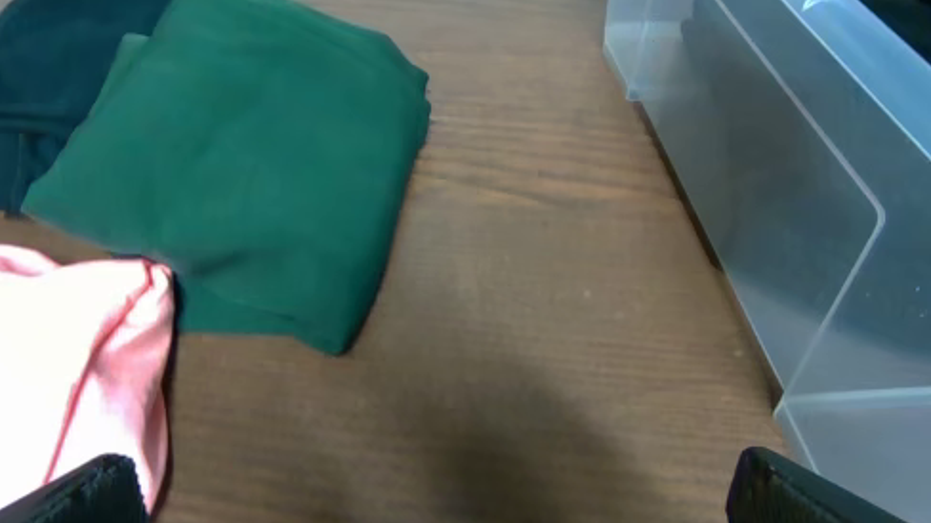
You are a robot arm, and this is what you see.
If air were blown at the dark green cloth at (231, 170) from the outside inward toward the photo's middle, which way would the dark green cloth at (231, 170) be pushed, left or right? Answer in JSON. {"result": "right"}
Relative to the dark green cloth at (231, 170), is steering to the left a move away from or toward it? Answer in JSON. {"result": "toward"}
